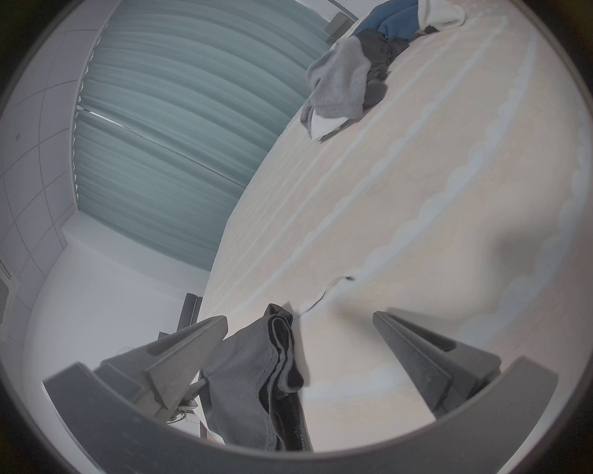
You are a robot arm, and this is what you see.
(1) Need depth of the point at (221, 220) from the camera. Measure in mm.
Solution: 1780
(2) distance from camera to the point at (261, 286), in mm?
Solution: 260
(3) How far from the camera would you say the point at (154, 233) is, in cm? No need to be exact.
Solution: 173
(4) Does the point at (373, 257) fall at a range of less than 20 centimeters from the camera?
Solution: Yes.
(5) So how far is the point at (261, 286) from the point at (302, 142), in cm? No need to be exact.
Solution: 38
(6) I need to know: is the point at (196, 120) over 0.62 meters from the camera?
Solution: Yes.
